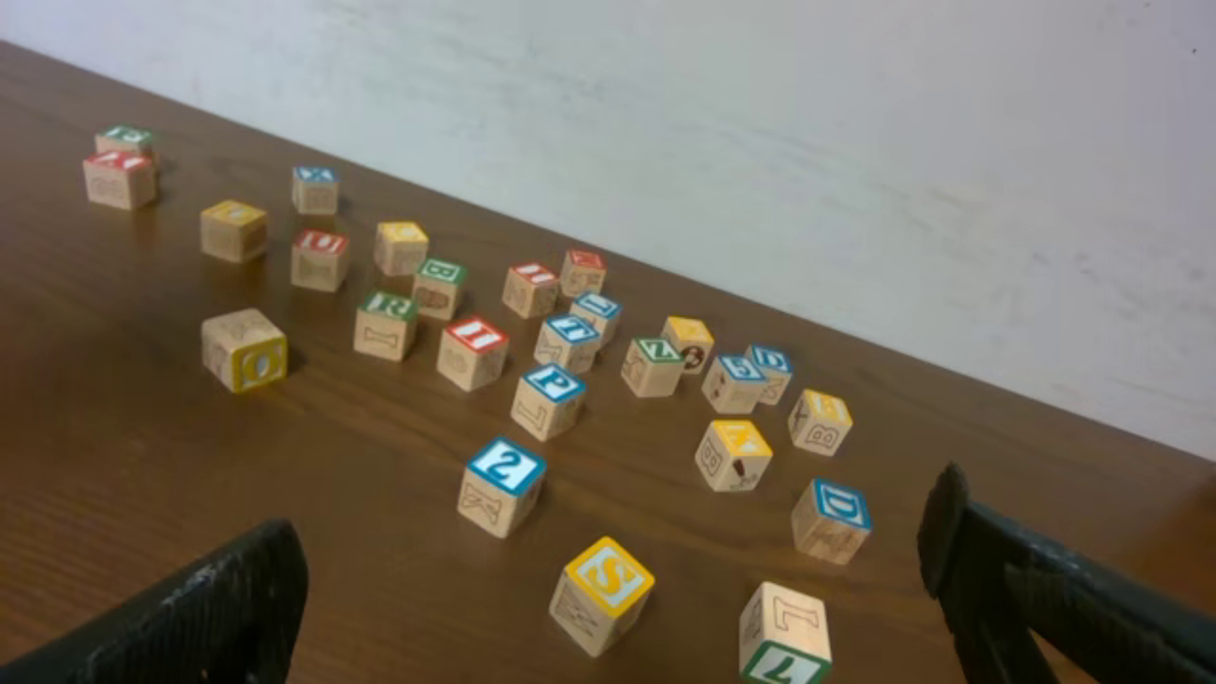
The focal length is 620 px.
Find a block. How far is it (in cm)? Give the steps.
Position in the image: (605, 582)
Edges: (564, 630), (635, 559)
Apparent size = √((635 − 564)² + (630 − 559)²) = 100 px
Actual size ≈ 4.2 cm
Depth = focal length × actual size / apparent size = 620 × 4.2 / 100 = 26.0 cm
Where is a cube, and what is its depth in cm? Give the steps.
Position in the image: (504, 474)
Edges: (478, 524), (522, 446)
Apparent size = √((522 − 478)² + (524 − 446)²) = 90 px
Actual size ≈ 4.2 cm
Depth = focal length × actual size / apparent size = 620 × 4.2 / 90 = 28.9 cm
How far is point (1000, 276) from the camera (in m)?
0.551
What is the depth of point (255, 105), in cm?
62.7
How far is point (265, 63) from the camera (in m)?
0.604
